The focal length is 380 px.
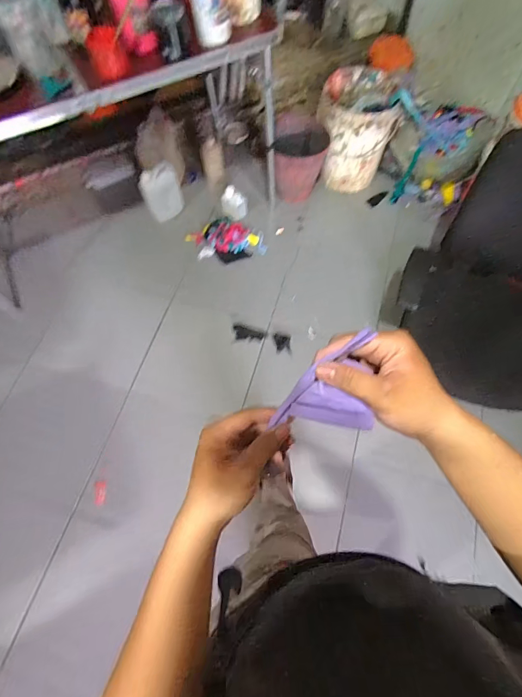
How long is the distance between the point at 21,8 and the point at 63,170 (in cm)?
80.9

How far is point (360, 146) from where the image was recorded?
1.462m

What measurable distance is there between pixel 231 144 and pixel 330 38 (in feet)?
2.365

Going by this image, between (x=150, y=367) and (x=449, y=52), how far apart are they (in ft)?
6.045

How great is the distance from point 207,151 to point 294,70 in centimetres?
72.8

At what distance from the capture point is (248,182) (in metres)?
1.932

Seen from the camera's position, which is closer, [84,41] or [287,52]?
[84,41]

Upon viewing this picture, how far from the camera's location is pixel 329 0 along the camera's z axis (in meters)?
1.727

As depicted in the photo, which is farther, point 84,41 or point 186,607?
point 84,41

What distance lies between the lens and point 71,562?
112.8 cm

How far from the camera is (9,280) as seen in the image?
1541mm

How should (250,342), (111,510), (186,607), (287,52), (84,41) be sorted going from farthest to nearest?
(287,52)
(250,342)
(111,510)
(84,41)
(186,607)

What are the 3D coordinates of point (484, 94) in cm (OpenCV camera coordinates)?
(95.2, -108.0, 155.3)

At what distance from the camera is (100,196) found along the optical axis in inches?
64.93

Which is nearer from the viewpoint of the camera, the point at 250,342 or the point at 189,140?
the point at 250,342

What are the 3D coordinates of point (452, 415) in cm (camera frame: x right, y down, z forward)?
(13.8, 4.8, 26.7)

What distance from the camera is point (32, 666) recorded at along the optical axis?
1038mm

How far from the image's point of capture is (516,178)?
125.3 cm

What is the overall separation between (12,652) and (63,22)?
1657mm

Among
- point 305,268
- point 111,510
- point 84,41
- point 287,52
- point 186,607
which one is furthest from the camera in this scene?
point 287,52

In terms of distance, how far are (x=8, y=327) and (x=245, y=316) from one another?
0.808 metres

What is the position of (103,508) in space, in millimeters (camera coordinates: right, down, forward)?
(-487, 495, 1185)

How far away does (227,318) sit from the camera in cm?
147.3
